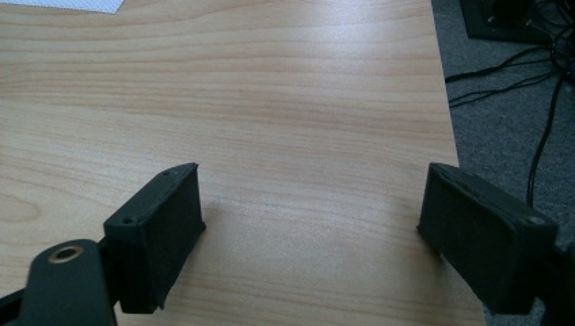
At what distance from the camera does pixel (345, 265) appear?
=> 9.8cm.
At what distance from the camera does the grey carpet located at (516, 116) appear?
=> 101.1cm.
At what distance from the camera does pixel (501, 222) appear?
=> 6.3cm.
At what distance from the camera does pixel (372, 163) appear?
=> 11.7cm.
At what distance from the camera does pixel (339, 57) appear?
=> 14.5cm.
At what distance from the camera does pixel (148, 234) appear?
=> 6.2cm.
